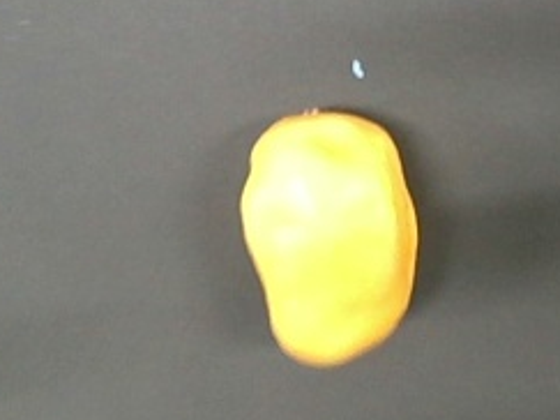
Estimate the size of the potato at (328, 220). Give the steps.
Actual size ≈ 8.7 cm
Endpoints: (300, 115), (363, 351)
Size in pixels = √((363 - 300)² + (351 - 115)²) = 244 px
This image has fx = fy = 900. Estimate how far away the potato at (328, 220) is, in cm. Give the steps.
Distance from the camera = focal length · actual size / size in pixels = 900 · 8.7 / 244 = 32.1 cm
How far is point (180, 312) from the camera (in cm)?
36.9
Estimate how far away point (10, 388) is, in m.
0.379
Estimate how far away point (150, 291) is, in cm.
36.6
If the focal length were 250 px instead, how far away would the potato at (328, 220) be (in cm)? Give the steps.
Distance from the camera = focal length · actual size / size in pixels = 250 · 8.7 / 244 = 8.9 cm
